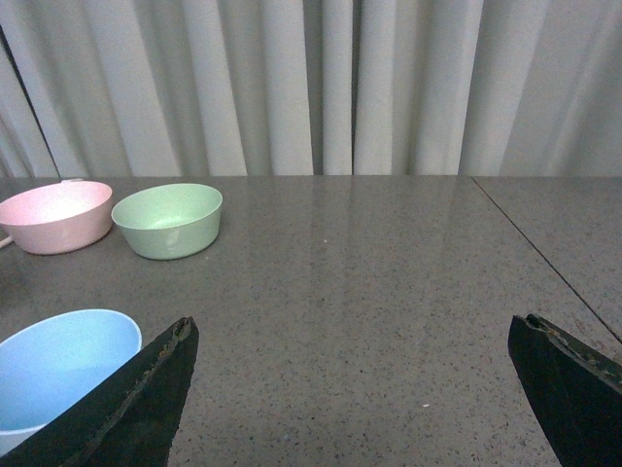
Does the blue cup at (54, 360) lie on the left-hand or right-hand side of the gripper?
My answer: left.
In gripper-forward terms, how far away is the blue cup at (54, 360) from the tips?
Estimated 8.1 cm.
